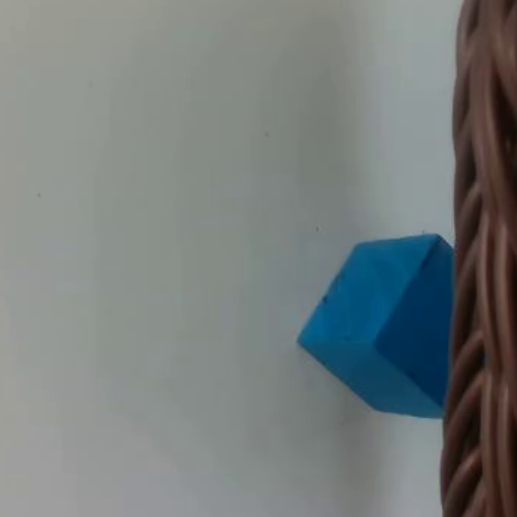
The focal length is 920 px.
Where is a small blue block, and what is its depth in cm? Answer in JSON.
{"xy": [379, 324], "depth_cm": 32.4}
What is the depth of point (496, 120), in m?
0.13
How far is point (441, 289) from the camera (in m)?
0.33
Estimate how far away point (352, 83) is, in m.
0.37
